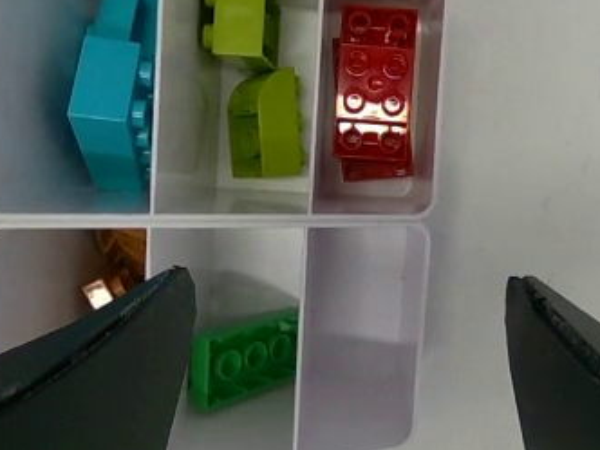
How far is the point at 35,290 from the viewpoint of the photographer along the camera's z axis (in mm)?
262

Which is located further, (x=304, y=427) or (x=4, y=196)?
(x=304, y=427)

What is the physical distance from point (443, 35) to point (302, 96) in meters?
0.086

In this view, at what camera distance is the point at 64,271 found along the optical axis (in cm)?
28.7

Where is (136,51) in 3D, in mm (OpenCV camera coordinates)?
(-56, -60, 251)

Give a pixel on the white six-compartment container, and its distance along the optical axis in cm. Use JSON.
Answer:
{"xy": [375, 438], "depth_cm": 29.2}

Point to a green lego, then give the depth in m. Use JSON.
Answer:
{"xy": [246, 356], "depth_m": 0.318}

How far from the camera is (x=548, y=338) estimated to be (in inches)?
4.46

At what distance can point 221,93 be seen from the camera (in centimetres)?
33.6

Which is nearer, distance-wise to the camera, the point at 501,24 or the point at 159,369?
the point at 159,369

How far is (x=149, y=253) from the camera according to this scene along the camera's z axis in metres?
0.240

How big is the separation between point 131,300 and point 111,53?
0.482 feet

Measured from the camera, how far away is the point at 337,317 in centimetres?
35.2

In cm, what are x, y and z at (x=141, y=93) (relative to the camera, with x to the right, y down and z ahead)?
(-5.5, -4.7, 25.4)

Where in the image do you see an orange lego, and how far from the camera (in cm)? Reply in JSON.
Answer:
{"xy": [111, 279], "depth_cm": 30.6}

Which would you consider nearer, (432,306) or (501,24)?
(501,24)

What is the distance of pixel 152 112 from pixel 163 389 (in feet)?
0.467

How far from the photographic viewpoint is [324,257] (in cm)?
34.9

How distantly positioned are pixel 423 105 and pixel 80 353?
0.698 feet

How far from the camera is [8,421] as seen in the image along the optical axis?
0.270 ft
